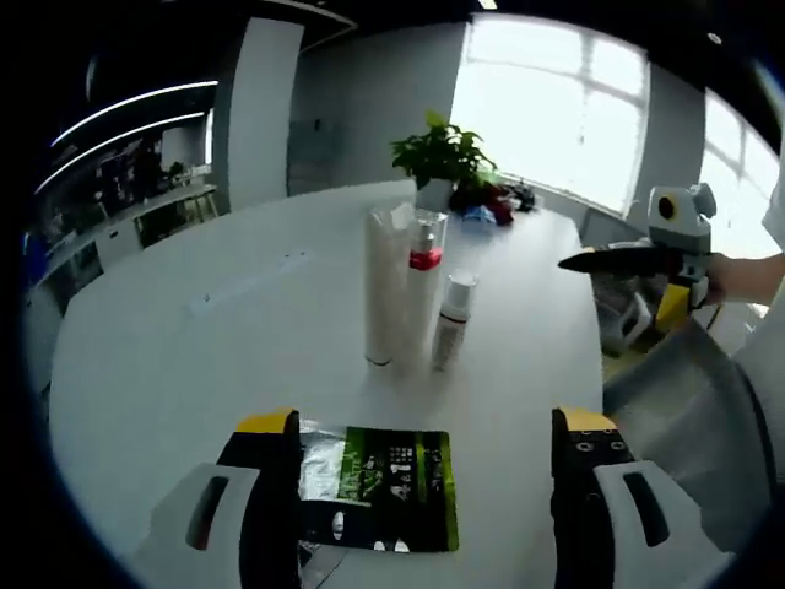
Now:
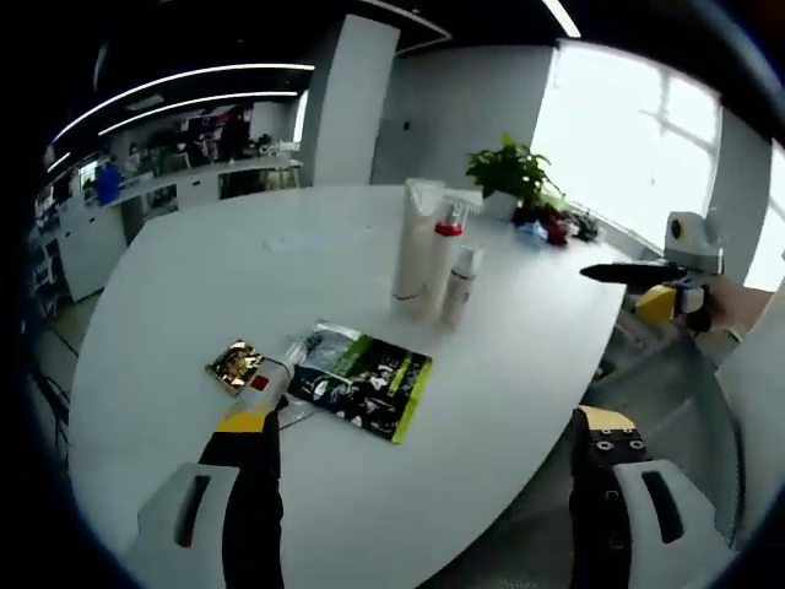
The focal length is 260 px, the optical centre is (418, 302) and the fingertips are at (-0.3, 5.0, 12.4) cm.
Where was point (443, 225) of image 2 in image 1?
[417, 253]
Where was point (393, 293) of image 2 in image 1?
[368, 358]
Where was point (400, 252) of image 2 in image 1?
[369, 302]
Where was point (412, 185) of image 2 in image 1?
[374, 211]
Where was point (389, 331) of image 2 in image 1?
[376, 410]
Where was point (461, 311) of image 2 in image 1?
[457, 354]
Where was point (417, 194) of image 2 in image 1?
[384, 221]
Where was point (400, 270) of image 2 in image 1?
[374, 327]
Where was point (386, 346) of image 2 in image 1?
[387, 435]
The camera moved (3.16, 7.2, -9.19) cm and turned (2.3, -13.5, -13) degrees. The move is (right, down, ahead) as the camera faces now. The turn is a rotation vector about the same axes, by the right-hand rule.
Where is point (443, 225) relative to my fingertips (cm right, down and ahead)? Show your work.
Match in image 1: (417, 253)
Lens distortion: small
Without the rotation = (417, 253) rotated by (-2.3, 13.5, 13) degrees = (489, 270)
Disparity in x = 489 - 443 = 46 px
Pixels from centre = 489 - 418 = 71 px
Depth = (focal length * move right - pixels from centre * move ahead) / disparity = (260 * 3.16 - 71 * (-9.19)) / 46 = (821.6 - (-652.49)) / 46 = 1474.09 / 46 = 32.0 cm
Right of the camera: about 3.2 cm
Down from the camera: about -9.8 cm
Offset = (right, down, depth) - fingertips = (3.2, -9.8, 32.0) - (-0.3, 5.0, 12.4) = (3.5, -14.8, 19.6) cm
Between the fingers? no
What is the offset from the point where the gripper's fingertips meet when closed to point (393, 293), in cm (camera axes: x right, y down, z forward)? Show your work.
Match in image 1: (368, 358)
Lens distortion: small
Without the rotation = (368, 358) rotated by (-2.3, 13.5, 13) degrees = (417, 362)
Disparity in y = 362 - 293 = 69 px
Pixels from centre = 362 - 302 = 60 px
Depth = (focal length * move down - pixels from centre * move ahead) / disparity = (260 * 7.2 - 60 * (-9.19)) / 69 = (1872 - (-551.4)) / 69 = 2423.4 / 69 = 35.1 cm
Right of the camera = (x - centre x) * depth / focal length = (393 - 418) * 35.1 / 260 = -3.4 cm
Down from the camera = (y - centre y) * depth / focal length = (293 - 302) * 35.1 / 260 = -1.2 cm
Offset = (right, down, depth) - fingertips = (-3.4, -1.2, 35.1) - (-0.3, 5.0, 12.4) = (-3.1, -6.2, 22.7) cm
Between the fingers? no
